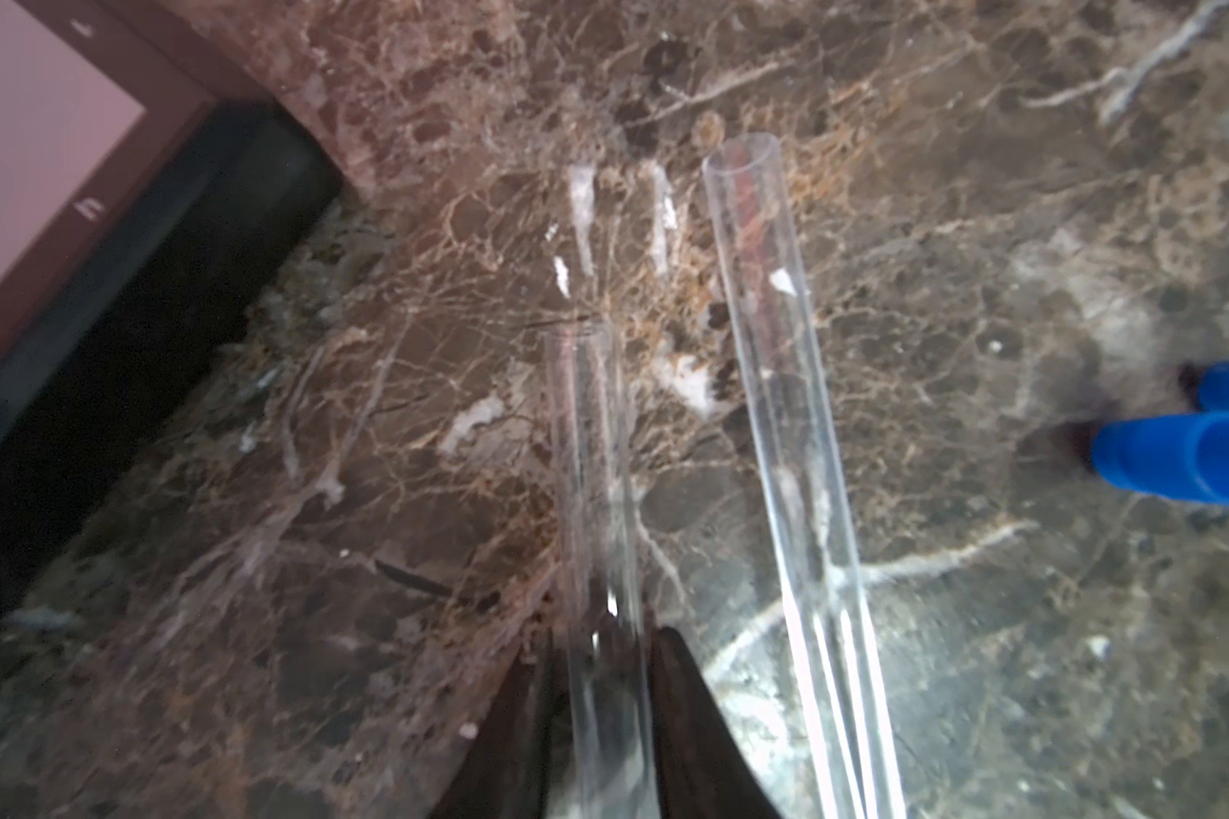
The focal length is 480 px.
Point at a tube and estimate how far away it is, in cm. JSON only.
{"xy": [840, 681], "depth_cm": 9.9}
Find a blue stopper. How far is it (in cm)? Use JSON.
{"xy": [1143, 447], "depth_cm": 9.3}
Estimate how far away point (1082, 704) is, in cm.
10.0
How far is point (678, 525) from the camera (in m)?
0.101
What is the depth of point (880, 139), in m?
0.110
